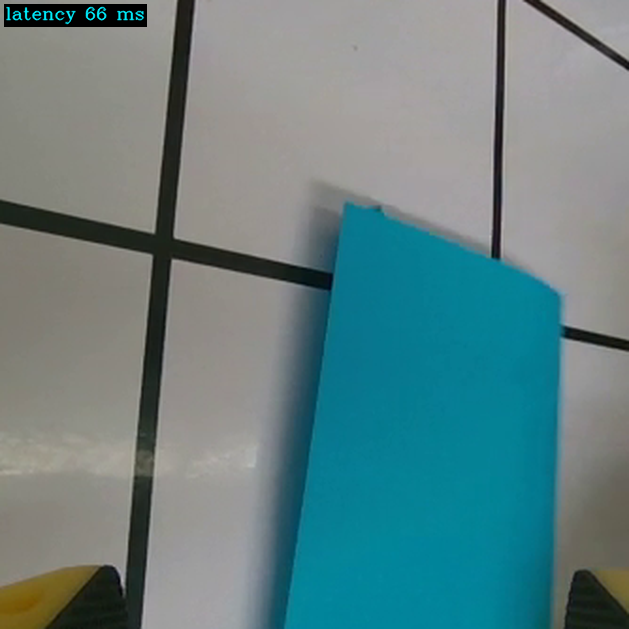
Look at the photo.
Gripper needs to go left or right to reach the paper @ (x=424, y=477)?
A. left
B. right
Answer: B.
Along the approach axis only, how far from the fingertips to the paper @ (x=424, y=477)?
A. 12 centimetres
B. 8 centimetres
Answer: B.
